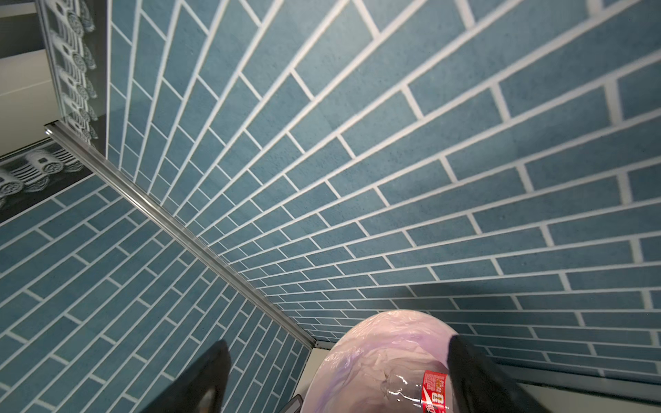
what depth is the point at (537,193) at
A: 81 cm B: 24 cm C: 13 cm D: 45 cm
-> B: 24 cm
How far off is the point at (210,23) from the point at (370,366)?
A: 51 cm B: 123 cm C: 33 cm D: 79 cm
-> A: 51 cm
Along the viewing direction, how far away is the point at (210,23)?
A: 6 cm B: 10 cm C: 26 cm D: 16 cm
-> C: 26 cm
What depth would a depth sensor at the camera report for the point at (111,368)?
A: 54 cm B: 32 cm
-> A: 54 cm
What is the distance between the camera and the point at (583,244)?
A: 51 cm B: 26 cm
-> B: 26 cm
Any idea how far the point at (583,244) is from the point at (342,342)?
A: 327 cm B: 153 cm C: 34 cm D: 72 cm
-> C: 34 cm
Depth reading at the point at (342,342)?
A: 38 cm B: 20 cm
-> A: 38 cm
